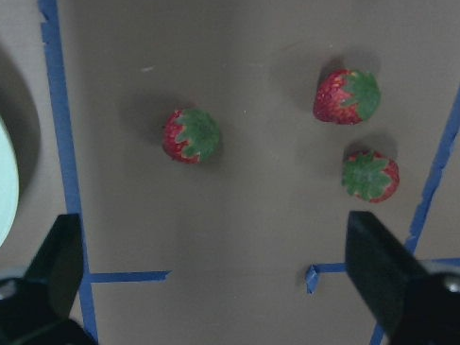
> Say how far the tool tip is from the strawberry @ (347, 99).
11.2 centimeters
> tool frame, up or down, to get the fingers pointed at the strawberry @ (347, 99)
up
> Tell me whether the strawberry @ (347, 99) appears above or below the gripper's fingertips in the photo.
above
